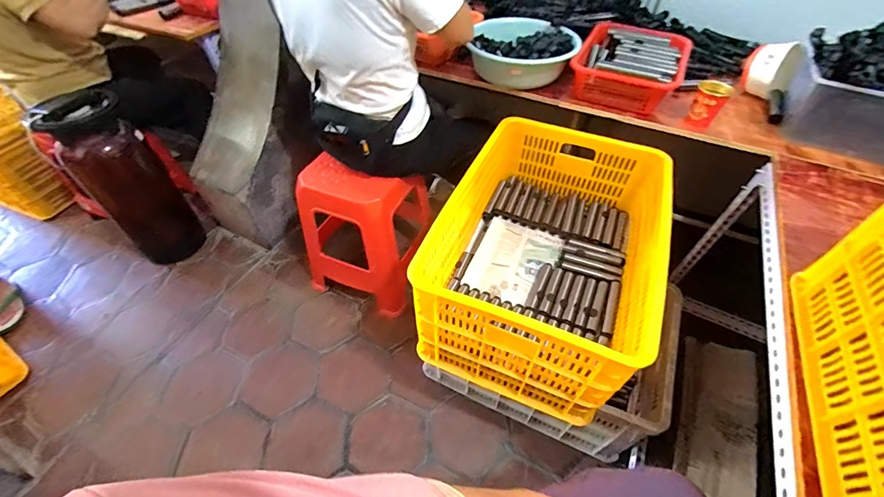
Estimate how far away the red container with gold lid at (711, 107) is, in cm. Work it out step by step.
Opposite edges: (719, 80), (700, 129)
Real size ≈ 12.1 cm
Size in pixels = √((719 − 700)² + (129 − 80)²) = 53 px
Focal length ≈ 380 px
Depth = focal length × real size ÷ size in pixels = 380 × 12.1 ÷ 53 = 86.8 cm
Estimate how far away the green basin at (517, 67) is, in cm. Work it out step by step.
Opposite edges: (467, 45), (574, 56)
Real size ≈ 29.5 cm
Size in pixels = √((574 − 467)² + (56 − 45)²) = 108 px
Depth = focal length × real size ÷ size in pixels = 380 × 29.5 ÷ 108 = 103.8 cm
